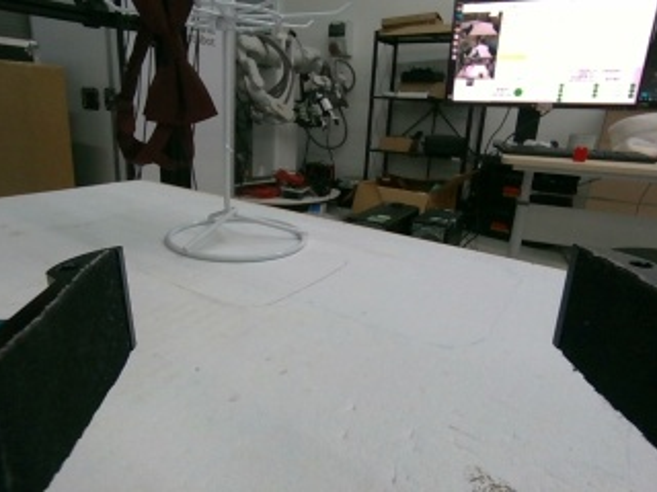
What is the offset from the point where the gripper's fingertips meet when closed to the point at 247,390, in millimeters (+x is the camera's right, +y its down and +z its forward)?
(-40, 64, 101)

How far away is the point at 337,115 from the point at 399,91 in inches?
18.76

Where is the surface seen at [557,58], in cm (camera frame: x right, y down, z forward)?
(77.5, -64.0, 156.9)

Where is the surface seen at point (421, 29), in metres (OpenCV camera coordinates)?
(0.582, -1.365, 2.847)

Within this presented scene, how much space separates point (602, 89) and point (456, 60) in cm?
48.8

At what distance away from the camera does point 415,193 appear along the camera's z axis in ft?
8.461

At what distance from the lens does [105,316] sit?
0.079 metres

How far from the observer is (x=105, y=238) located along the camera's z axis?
0.416 metres

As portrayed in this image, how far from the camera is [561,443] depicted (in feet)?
0.646

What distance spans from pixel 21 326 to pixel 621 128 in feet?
6.218

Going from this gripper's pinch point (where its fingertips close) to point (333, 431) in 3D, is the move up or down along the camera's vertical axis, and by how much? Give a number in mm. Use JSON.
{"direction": "down", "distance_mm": 74}

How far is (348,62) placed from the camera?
10.866 ft

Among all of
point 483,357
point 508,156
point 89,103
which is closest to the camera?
point 483,357

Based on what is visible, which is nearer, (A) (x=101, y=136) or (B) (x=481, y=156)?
(A) (x=101, y=136)

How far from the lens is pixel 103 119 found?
1.953 metres

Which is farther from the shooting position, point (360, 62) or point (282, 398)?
point (360, 62)

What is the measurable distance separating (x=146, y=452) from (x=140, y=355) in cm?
7.2

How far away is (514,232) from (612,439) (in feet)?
5.815

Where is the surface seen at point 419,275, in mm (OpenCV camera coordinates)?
(75, 25, 377)

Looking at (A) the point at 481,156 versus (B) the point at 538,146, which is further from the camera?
(A) the point at 481,156

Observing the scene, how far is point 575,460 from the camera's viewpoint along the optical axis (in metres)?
0.188

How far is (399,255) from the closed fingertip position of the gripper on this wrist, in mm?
318

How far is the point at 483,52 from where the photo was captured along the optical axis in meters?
1.641

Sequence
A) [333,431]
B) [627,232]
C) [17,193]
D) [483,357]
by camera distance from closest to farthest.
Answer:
[333,431], [483,357], [17,193], [627,232]

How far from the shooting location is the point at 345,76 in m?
3.345

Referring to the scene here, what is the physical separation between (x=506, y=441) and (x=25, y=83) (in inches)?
73.70

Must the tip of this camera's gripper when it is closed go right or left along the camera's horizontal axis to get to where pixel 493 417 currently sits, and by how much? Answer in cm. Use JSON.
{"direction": "right", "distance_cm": 7.5}
